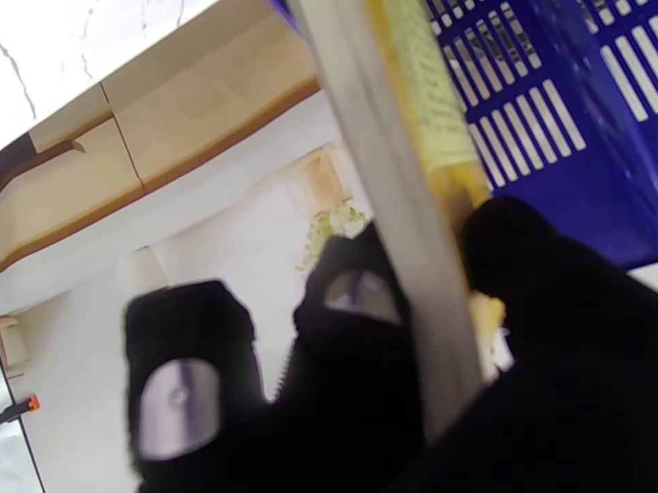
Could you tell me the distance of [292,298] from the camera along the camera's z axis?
1.414 feet

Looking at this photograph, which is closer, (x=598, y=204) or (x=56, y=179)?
(x=598, y=204)

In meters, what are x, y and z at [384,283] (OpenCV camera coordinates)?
(0.011, 0.007, 0.074)

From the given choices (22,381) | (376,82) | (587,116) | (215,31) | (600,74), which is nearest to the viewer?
(376,82)

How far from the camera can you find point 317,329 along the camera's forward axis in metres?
0.074

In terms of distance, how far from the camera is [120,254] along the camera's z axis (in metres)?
0.469

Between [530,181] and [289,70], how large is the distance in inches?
11.23

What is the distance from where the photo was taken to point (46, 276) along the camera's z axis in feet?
1.585

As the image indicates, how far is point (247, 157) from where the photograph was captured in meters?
0.425

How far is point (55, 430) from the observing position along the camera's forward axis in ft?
1.758

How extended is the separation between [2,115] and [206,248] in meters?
0.221

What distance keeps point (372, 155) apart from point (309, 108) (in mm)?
355

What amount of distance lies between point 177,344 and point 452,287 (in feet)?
0.181

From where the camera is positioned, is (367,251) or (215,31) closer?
(367,251)

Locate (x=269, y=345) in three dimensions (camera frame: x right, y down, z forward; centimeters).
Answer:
(-7.0, 11.8, 44.4)

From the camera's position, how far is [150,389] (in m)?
0.069

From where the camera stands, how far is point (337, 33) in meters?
0.068

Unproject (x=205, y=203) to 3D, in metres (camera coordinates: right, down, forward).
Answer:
(-0.146, -0.051, 0.442)

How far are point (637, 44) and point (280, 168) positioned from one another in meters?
0.316

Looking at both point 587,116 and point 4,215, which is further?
point 4,215

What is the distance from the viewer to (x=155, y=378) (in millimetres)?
70

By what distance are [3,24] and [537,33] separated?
31.1cm

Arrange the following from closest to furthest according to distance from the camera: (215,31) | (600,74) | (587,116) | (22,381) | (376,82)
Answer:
1. (376,82)
2. (600,74)
3. (587,116)
4. (215,31)
5. (22,381)
